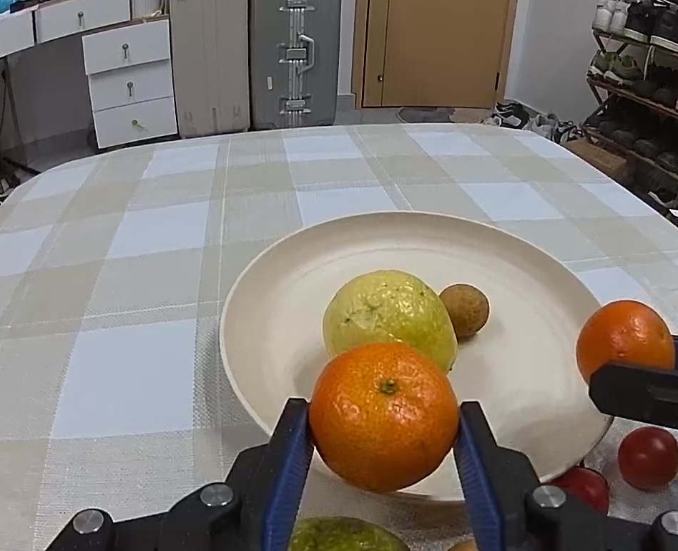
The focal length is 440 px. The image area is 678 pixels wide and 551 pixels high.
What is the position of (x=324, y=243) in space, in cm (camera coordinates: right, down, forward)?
(-1.1, -2.3, 31.4)

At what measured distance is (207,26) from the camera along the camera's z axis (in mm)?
1581

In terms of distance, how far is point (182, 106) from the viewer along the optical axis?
177.2 cm

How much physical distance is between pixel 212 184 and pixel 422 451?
41.5 cm

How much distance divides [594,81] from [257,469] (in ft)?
7.338

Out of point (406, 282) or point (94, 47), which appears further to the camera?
point (94, 47)

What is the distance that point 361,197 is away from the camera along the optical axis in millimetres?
426

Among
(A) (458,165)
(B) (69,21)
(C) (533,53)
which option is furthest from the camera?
(C) (533,53)

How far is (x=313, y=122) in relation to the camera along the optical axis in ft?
6.304

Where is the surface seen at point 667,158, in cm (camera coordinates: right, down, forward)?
(134.9, -51.4, 141.2)

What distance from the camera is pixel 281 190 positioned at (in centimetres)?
43.7

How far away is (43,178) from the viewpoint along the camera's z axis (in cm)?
49.8

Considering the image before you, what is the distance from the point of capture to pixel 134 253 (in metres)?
0.345

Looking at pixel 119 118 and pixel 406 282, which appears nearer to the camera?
pixel 406 282

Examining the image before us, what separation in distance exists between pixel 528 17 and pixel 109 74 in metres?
2.466

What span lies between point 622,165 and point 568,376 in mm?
1846

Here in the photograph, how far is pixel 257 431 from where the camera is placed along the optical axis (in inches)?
8.33

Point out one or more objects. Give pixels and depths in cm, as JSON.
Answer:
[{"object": "small brown fruit", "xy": [464, 310], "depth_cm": 24.6}, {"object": "cream plate", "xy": [259, 307], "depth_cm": 26.4}, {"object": "yellow-green citrus", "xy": [387, 310], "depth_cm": 19.0}, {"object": "checked tablecloth", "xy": [109, 250], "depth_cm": 35.0}]
